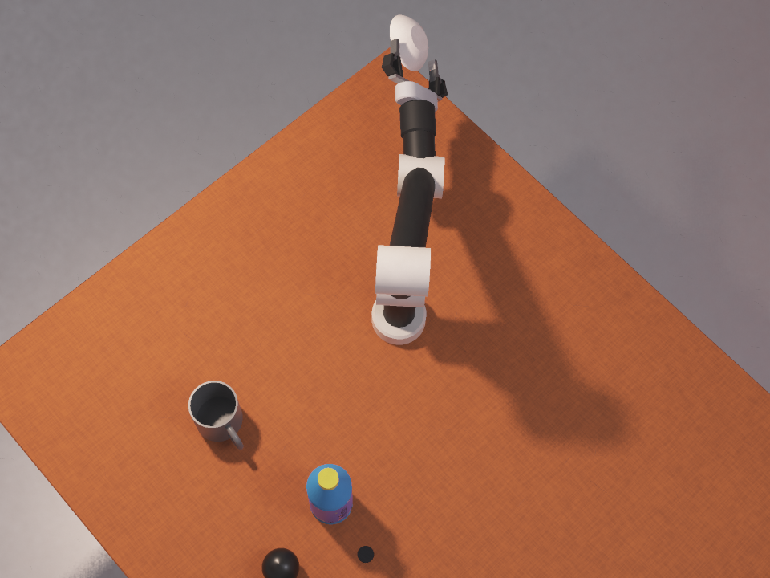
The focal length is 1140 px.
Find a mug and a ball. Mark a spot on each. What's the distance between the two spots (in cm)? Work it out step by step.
Mug: pixel (216, 412), depth ≈ 183.3 cm
Ball: pixel (281, 564), depth ≈ 168.9 cm
Offset in the image plane ≈ 24.0 cm
Depth offset = 183.3 - 168.9 = 14.4 cm
Total distance = √(offset in the image plane² + depth offset²) = √(24.0² + 14.4²) = 28.0 cm
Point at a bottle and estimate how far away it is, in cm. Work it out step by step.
Position in the image: (330, 494)
Opposite edges: (308, 495), (351, 492)
Size in pixels = √((351 - 308)² + (495 - 492)²) = 43 px
Physical size ≈ 6.3 cm
Depth = focal length · physical size / size in pixels = 1140 · 6.3 / 43 = 167.0 cm
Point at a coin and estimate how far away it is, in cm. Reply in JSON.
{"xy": [366, 554], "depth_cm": 175.1}
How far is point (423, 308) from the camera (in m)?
1.88
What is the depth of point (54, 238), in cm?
295.7
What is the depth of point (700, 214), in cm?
301.5
